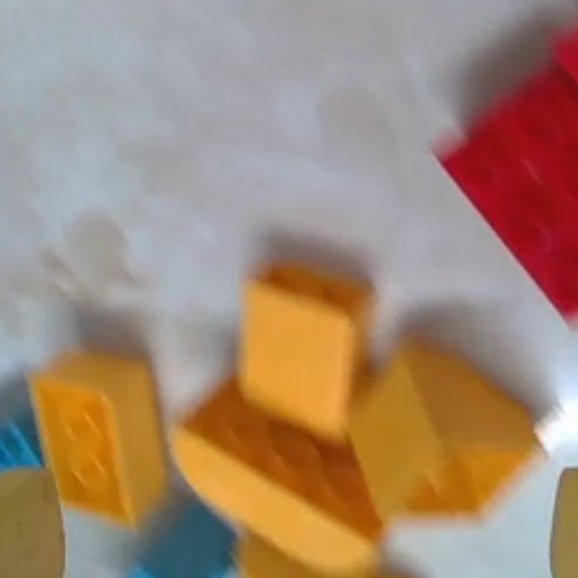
If the arm picks up the orange lego at x=96, y=402 and sets it down on the small yellow brick at x=304, y=355, is its sideways motion in the image leftward?
Answer: no
Pushing the orange lego at x=96, y=402 from its right side in the image, would it travel toward the middle or the edge of the photo?
Answer: the edge
